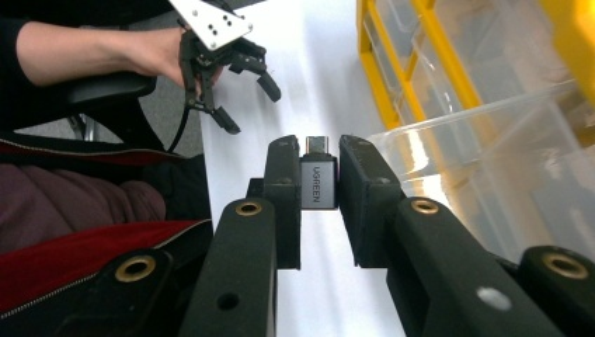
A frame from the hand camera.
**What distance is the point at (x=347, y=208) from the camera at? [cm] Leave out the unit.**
9.4

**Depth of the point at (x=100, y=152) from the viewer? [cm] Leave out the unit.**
48.1

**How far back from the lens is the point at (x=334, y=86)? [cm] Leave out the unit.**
47.3

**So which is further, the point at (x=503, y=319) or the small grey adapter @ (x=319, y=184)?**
small grey adapter @ (x=319, y=184)

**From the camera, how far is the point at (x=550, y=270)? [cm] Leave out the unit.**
5.8

